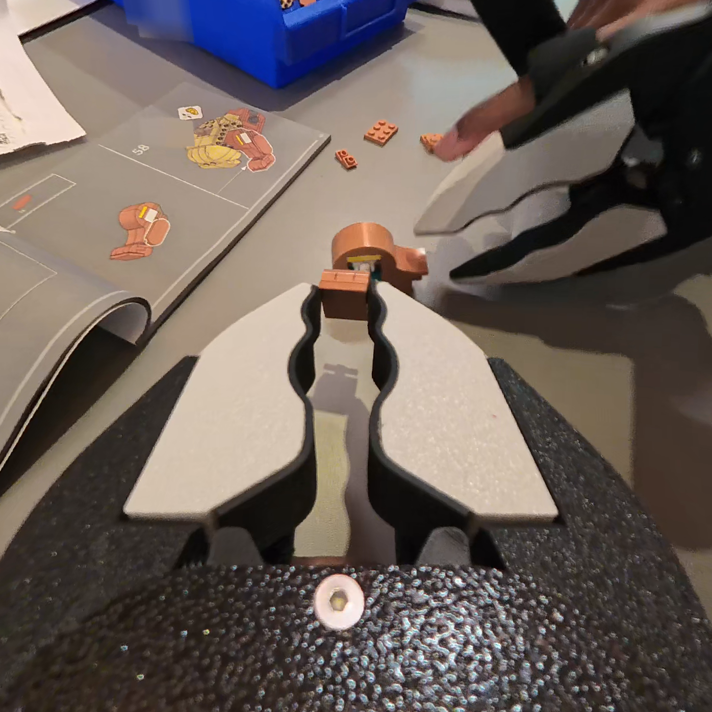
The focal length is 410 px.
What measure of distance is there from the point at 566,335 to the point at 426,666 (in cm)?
20.6

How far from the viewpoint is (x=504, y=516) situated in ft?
0.21

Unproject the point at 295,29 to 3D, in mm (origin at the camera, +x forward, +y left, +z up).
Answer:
(259, 41, 224)

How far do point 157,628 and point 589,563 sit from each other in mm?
56

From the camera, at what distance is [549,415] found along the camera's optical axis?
8.2 centimetres

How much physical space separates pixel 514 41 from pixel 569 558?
8.70 inches

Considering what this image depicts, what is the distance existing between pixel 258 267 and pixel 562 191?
0.17 metres

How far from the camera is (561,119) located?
141 millimetres

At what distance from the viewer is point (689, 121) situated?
13.5 centimetres

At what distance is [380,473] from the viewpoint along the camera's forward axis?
0.07m

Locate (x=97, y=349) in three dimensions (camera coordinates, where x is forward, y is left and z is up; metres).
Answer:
(0.189, 0.121, 0.005)

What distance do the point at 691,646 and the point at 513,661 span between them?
0.02 meters

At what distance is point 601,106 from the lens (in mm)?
136

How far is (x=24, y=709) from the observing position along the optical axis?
0.04 m

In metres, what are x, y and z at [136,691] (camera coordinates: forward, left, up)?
(0.045, 0.023, -0.034)

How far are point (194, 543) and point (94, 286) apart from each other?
0.15 m

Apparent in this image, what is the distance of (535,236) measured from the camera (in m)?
0.19

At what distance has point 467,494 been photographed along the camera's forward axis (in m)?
0.07
